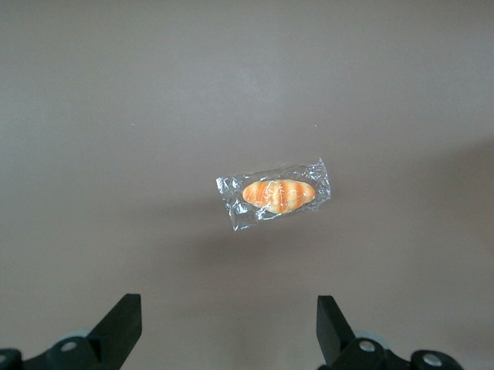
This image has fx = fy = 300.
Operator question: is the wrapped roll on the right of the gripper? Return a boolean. true
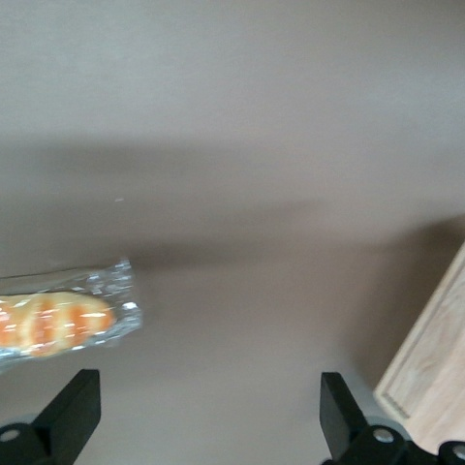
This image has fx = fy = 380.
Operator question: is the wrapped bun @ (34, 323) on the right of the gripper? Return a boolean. false
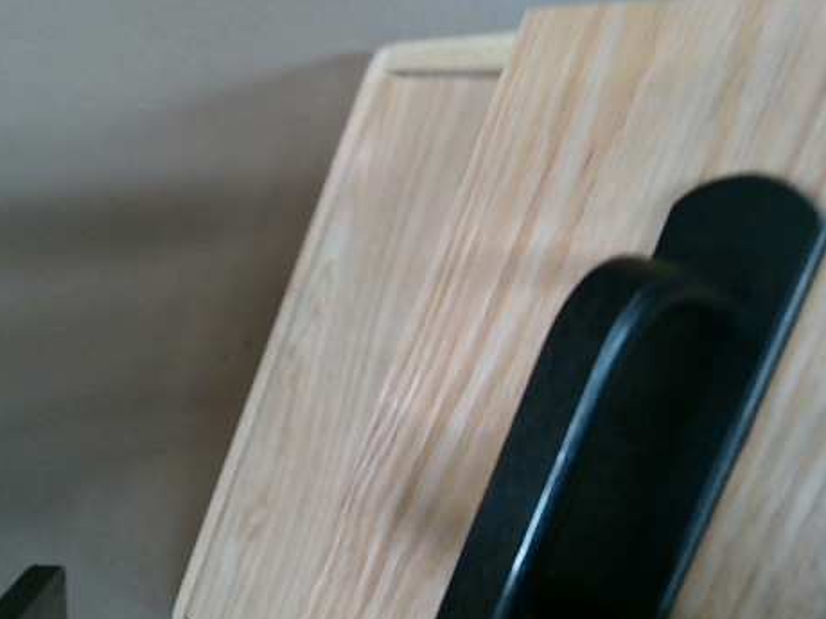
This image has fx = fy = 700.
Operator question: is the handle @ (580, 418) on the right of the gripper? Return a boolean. true
